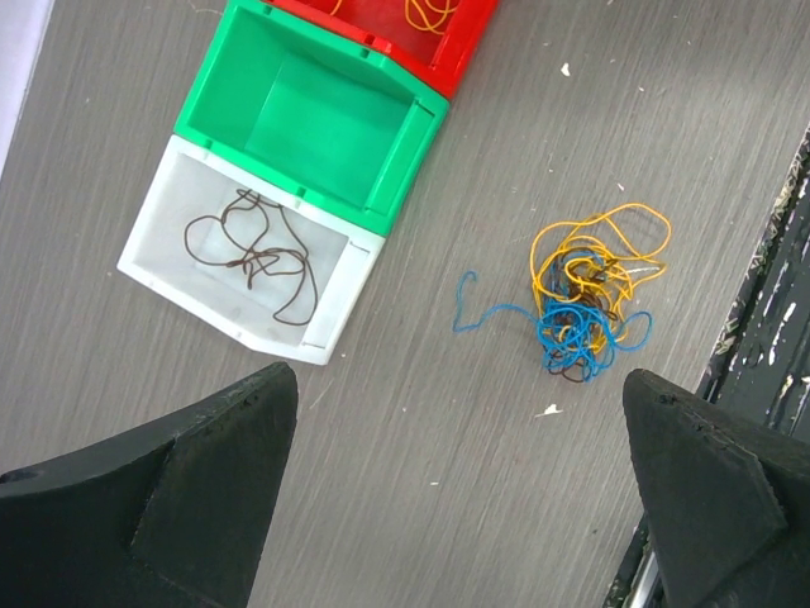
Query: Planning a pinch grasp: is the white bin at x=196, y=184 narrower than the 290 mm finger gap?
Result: Yes.
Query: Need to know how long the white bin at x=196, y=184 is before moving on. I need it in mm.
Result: 187 mm.
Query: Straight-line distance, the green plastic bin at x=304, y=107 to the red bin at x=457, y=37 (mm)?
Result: 157 mm.
